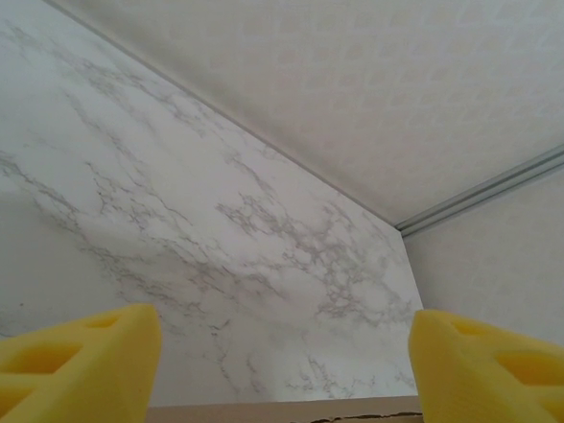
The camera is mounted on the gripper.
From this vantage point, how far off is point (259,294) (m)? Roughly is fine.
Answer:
0.44 meters
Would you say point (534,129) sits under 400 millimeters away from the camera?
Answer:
no
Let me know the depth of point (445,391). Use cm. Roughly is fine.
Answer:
8 centimeters
